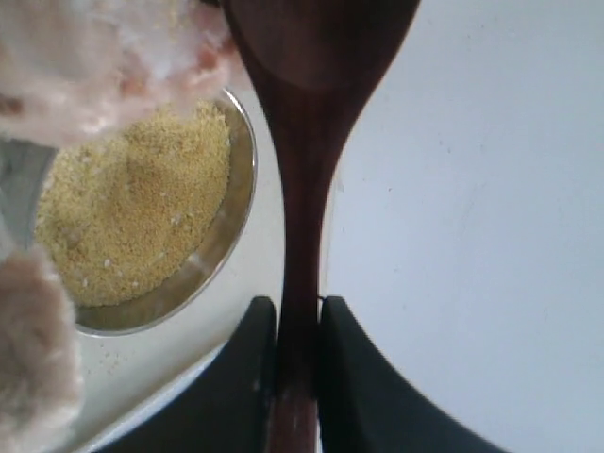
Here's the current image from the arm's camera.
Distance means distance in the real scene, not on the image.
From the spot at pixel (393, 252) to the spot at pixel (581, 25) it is 10.8 in.
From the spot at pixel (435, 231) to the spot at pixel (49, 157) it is 15.3 in.
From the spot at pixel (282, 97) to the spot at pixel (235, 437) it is 2.4 in.
